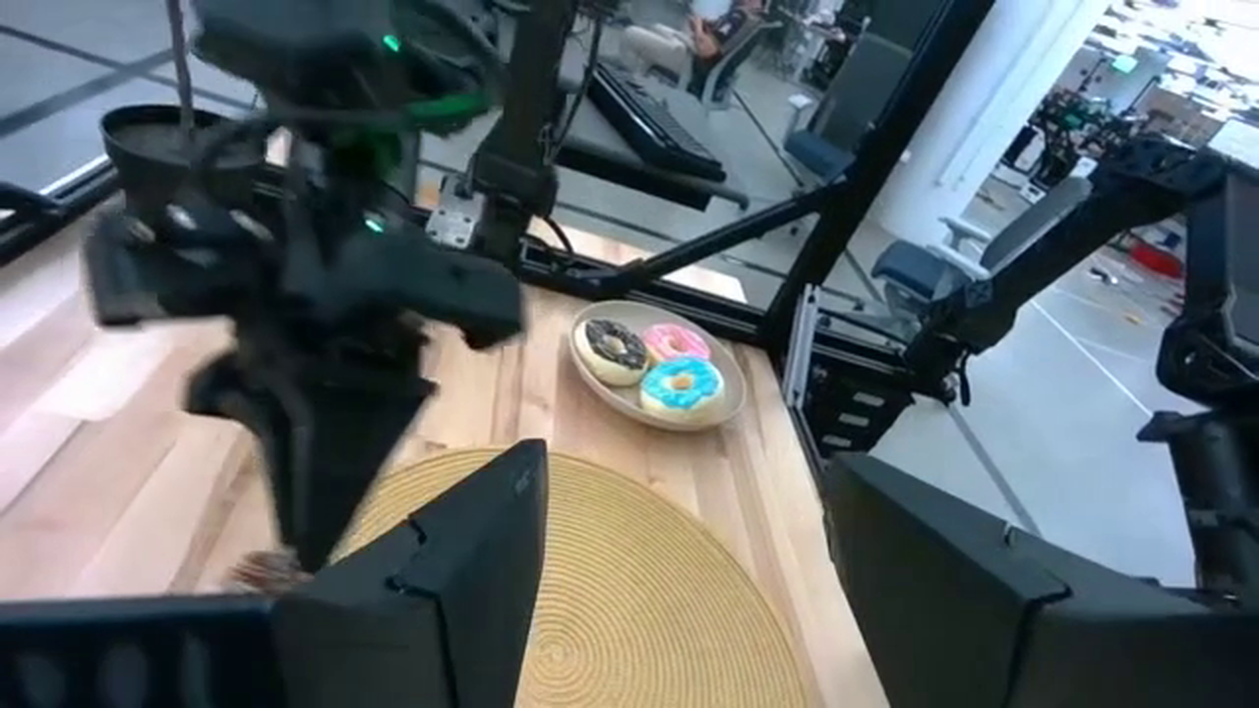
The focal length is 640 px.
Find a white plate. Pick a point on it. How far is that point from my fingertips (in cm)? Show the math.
Where the fingertips would meet: at (693, 471), depth: about 11.0 cm
White plate: at (636, 315), depth: about 71.8 cm
Forward = object depth - fingertip depth = 71.8 - 11.0 = 60.8 cm
Right of the fingertips: about -0.8 cm
Down from the fingertips: about -6.9 cm
Total distance = sqrt(forward^2 + right^2 + down^2) = sqrt(60.8^2 + (-0.8)^2 + (-6.9)^2) = 61.2 cm
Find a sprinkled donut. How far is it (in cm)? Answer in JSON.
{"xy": [671, 341], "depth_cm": 70.0}
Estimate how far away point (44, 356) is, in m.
0.445
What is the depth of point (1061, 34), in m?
3.320
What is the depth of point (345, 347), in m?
0.233
